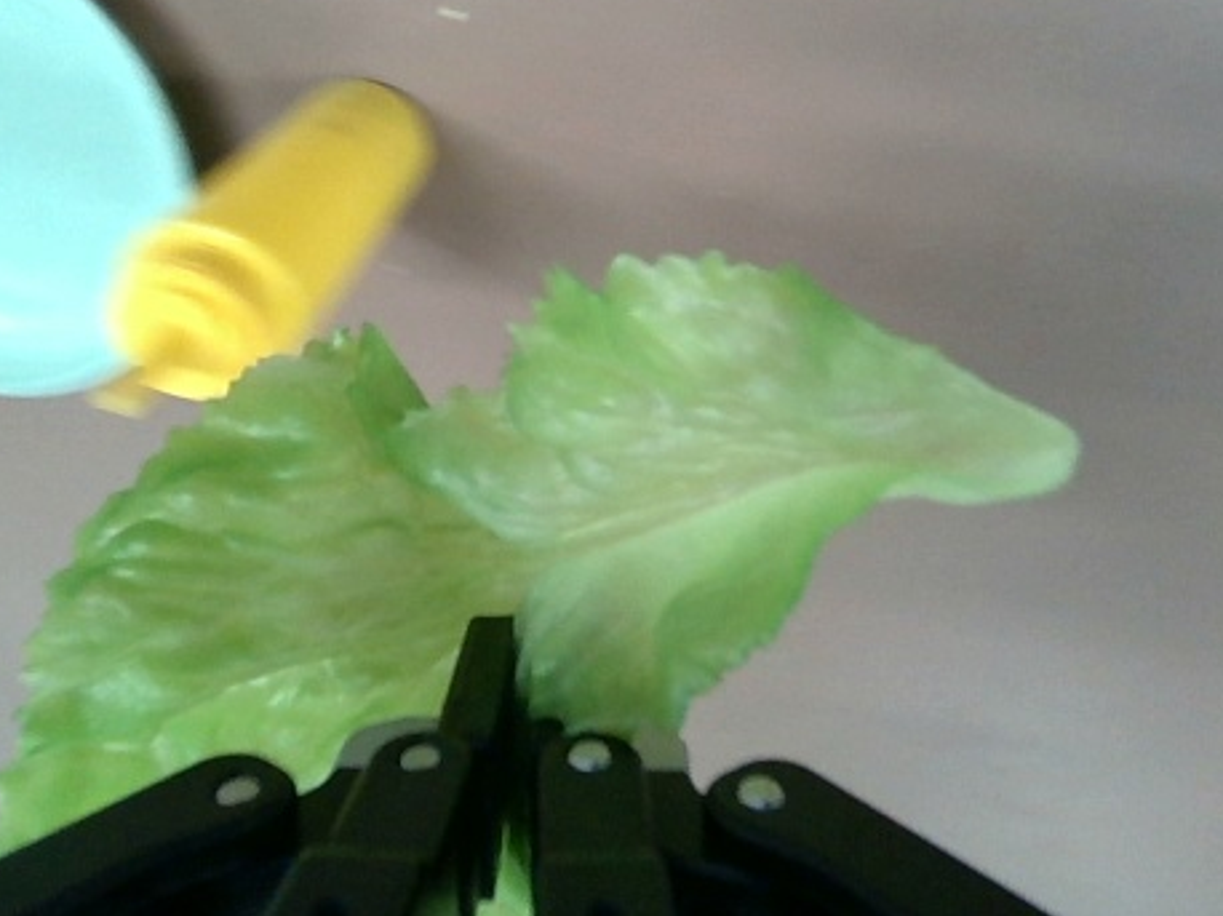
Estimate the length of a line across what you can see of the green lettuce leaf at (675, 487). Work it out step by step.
Physical size ≈ 16.2 cm
Edge pixels: (48, 604), (1048, 418)
Apparent size = √((1048 - 48)² + (604 - 418)²) = 1017 px
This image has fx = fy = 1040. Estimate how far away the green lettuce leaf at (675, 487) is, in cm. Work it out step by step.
Depth = focal length × physical size / apparent size = 1040 × 16.2 / 1017 = 16.6 cm
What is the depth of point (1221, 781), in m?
0.50
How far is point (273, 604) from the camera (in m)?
0.16
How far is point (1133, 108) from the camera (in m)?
0.35
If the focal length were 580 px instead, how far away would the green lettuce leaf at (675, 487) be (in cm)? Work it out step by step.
Depth = focal length × physical size / apparent size = 580 × 16.2 / 1017 = 9.2 cm
